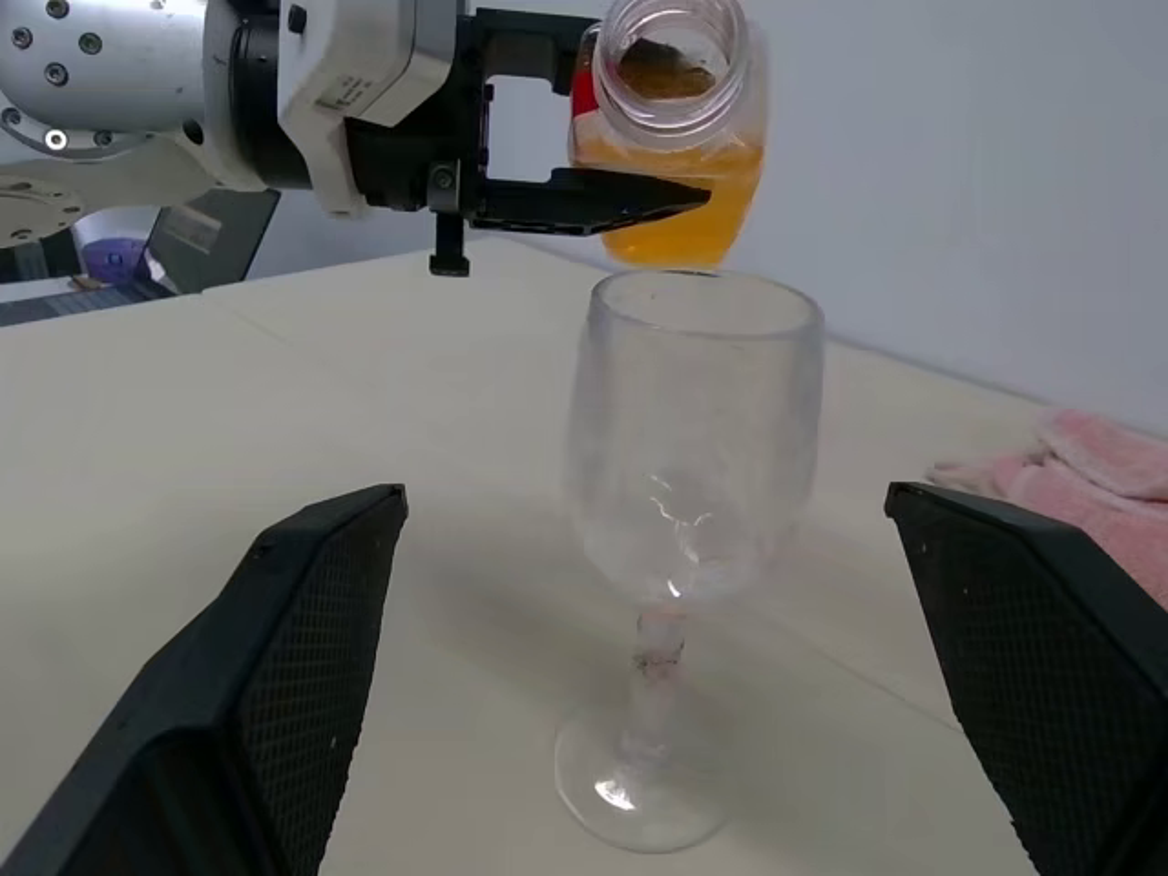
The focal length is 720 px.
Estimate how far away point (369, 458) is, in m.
0.427
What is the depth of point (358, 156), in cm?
19.7
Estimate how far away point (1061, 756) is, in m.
0.067
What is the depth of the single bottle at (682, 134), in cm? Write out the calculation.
Actual span ≈ 5.2 cm
Edge pixels: (572, 134), (763, 134)
Span in pixels = 763 − 572 = 191 px
Depth = focal length × actual span / span in pixels = 720 × 5.2 / 191 = 19.6 cm
